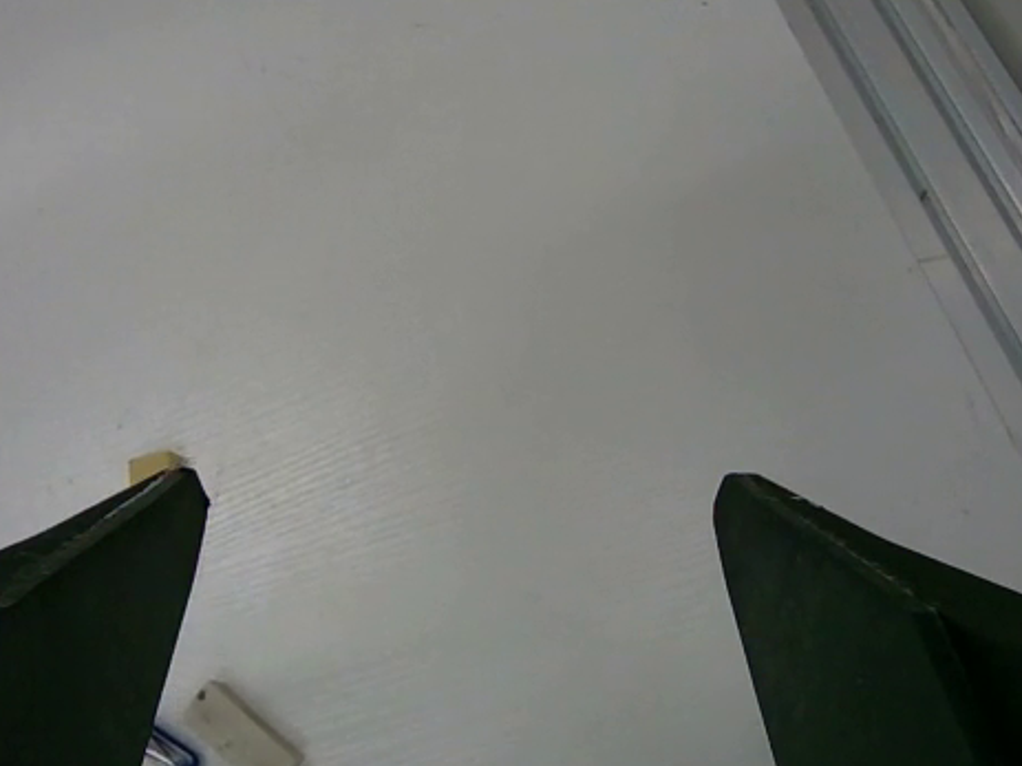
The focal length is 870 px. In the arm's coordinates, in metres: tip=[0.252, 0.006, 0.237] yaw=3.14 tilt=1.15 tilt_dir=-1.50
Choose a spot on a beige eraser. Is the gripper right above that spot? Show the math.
Beige eraser: at (219, 716)
Spot straight below the gripper: (555, 576)
Gap right in the picture ~ -0.146 m
Gap up in the picture ~ -0.057 m
Picture right, in the arm's axes = (cos(yaw), sin(yaw)) = (cos(3.14), sin(3.14)) = (-1.000, 0.002)
Picture up, in the arm's axes = (-sin(yaw), cos(yaw)) = (-0.002, -1.000)
Move = gap right * picture right + gap up * picture up = -0.146 * (-1.000, 0.002) + (-0.057) * (-0.002, -1.000) = (0.146, 0.057) m
Goal = tip + move = (0.252, 0.006) + (0.146, 0.057) = (0.398, 0.063) m
Distance to move = sqrt(0.146**2 + 0.057**2) = 0.157 m
Lined up (within 0.02 m)? 0.157 >= 0.02, so no
